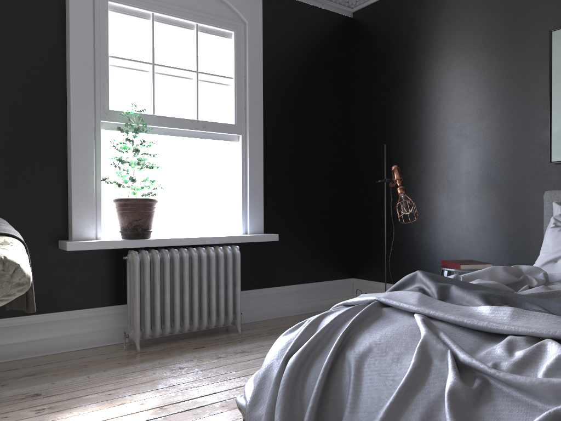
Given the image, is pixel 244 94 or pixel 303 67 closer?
pixel 244 94

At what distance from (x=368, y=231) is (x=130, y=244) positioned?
9.26 feet

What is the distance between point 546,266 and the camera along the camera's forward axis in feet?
10.8

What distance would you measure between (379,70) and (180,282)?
10.6ft

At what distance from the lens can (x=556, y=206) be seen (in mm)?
3737

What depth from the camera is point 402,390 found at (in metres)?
1.74

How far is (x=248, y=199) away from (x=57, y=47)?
212 centimetres

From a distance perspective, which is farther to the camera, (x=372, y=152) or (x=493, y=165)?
(x=372, y=152)

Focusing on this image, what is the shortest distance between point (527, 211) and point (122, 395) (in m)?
3.50

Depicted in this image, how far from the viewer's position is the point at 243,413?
8.32 feet

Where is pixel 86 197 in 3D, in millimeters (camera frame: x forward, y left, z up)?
(3951, 1575, 188)

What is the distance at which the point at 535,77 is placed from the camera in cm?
409

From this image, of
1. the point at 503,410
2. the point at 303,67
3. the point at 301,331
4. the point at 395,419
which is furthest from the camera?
the point at 303,67

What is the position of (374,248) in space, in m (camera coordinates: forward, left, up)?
(5.61, -1.08, -0.32)

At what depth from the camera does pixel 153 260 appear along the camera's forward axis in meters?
4.11

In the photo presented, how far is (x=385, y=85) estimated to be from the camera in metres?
5.43

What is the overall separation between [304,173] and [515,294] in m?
3.40

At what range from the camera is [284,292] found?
17.3 ft

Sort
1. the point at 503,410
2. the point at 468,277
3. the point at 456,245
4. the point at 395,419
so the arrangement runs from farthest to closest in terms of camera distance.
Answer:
the point at 456,245
the point at 468,277
the point at 395,419
the point at 503,410

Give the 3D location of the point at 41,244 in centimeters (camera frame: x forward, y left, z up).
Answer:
(389, 191, -20)

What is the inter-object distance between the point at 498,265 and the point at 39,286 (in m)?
3.92

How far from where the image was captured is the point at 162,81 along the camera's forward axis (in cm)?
437

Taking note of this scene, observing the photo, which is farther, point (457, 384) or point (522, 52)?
point (522, 52)
